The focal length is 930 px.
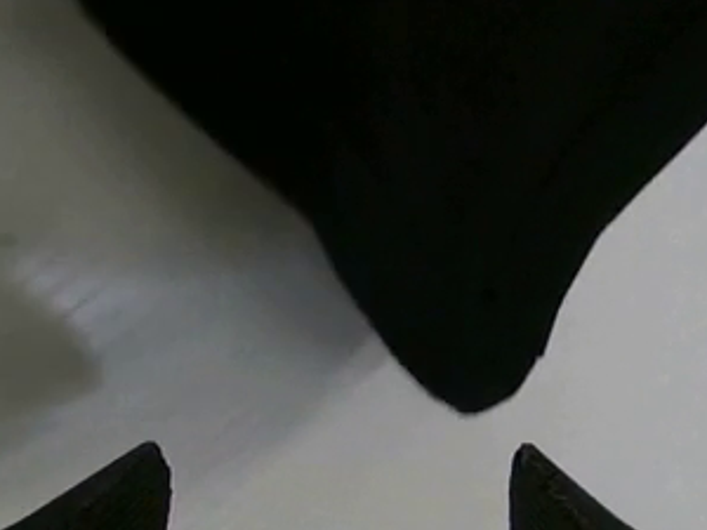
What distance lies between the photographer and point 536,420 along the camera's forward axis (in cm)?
22.7

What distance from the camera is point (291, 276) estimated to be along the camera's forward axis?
0.553 feet

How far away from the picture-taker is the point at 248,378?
0.172 meters

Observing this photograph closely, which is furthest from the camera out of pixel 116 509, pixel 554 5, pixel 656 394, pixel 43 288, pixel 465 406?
pixel 656 394

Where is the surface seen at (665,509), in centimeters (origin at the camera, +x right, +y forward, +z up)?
(9.9, 28.6, -7.8)

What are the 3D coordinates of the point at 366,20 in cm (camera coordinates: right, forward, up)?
(0.2, 14.8, 3.8)

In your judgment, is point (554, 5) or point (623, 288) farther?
point (623, 288)

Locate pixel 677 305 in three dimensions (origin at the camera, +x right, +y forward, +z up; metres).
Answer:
(0.085, 0.241, -0.011)

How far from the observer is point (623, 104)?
7.28 inches

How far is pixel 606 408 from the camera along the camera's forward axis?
0.795 ft

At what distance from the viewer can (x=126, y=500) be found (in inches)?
4.90

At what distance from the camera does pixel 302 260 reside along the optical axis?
0.168 m

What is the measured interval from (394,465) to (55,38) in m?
0.118

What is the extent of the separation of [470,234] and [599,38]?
1.68 inches

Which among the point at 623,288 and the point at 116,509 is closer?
the point at 116,509

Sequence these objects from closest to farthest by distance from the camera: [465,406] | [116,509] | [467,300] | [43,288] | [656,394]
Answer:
[116,509]
[43,288]
[467,300]
[465,406]
[656,394]

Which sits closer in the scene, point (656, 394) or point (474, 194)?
point (474, 194)

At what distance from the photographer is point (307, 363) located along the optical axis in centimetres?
17.9

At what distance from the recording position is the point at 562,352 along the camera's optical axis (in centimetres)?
22.2

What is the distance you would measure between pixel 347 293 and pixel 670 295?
0.102m

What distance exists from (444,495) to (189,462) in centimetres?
7.3

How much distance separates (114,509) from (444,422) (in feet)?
0.342

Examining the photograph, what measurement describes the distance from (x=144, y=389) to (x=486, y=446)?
0.094 m
